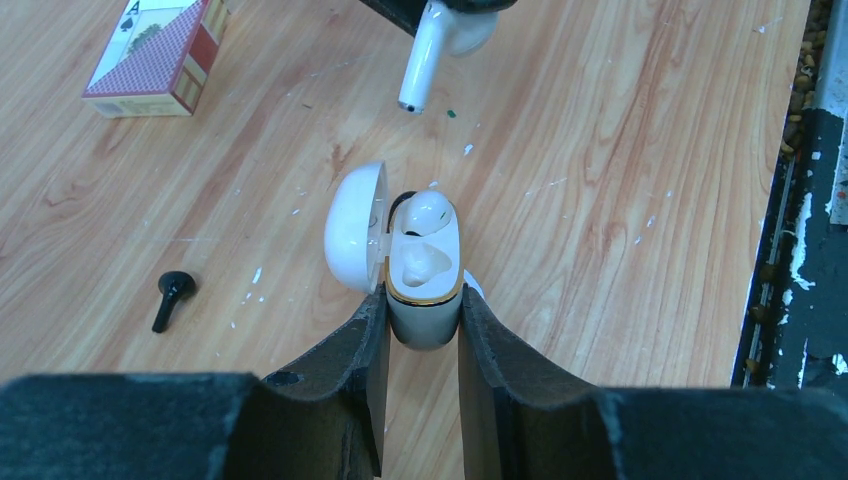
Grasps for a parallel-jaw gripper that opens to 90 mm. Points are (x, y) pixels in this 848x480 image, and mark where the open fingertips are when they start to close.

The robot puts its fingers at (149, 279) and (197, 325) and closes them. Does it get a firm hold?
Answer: Yes

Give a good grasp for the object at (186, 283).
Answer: [[149, 286], [196, 318]]

